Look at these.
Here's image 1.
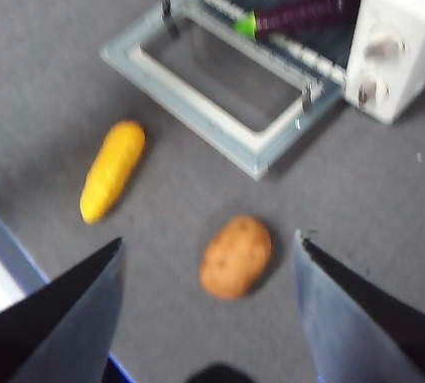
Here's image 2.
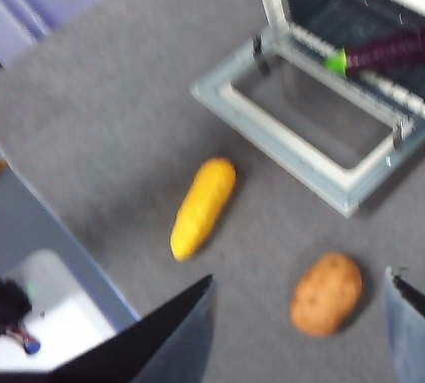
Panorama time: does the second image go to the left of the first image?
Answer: yes
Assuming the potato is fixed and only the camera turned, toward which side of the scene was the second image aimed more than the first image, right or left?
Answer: left
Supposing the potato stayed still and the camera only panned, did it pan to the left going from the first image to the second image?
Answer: yes
